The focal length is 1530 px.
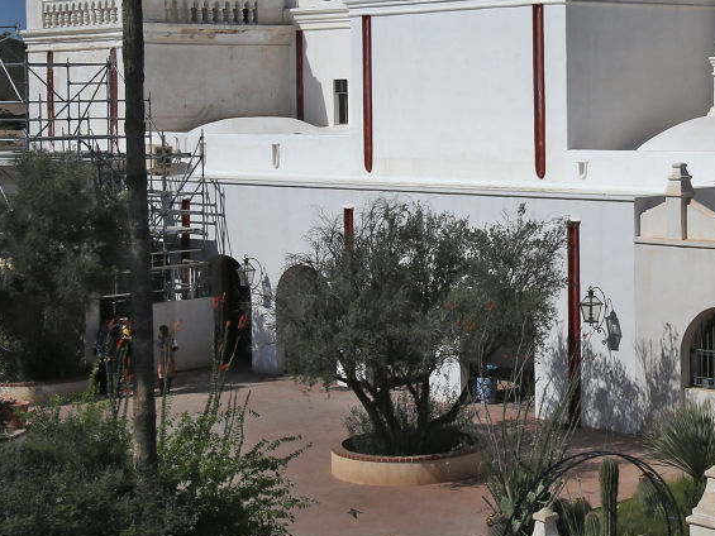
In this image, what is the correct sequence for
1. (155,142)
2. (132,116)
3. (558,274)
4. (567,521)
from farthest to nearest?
1. (155,142)
2. (558,274)
3. (567,521)
4. (132,116)

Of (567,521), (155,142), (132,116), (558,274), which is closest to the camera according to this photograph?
(132,116)

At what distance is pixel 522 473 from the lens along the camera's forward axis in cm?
1593

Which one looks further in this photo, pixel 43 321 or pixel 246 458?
pixel 43 321

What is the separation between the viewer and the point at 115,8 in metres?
32.8

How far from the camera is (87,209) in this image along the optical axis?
26.0 meters

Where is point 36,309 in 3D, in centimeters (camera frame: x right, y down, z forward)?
(-517, 64, 2614)

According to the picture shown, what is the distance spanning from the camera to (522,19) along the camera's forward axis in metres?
25.4

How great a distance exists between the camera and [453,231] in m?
21.6

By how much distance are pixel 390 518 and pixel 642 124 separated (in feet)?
32.9

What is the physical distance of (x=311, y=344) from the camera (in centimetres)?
2041

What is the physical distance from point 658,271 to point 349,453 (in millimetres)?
5190

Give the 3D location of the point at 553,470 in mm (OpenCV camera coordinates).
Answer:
(2019, 2093, 15840)

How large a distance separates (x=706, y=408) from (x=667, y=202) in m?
3.34

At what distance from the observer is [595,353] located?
2306cm

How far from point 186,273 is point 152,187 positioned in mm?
1800

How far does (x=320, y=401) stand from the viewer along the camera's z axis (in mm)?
25671

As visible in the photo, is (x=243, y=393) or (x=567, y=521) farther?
(x=243, y=393)

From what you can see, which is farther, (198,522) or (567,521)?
(567,521)

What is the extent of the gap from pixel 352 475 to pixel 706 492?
7403 millimetres

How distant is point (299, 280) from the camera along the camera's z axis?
22.3 metres

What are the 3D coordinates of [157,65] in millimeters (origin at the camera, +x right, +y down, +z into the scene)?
(-4152, -4279, 32877)

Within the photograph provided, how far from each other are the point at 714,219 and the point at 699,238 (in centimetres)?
36
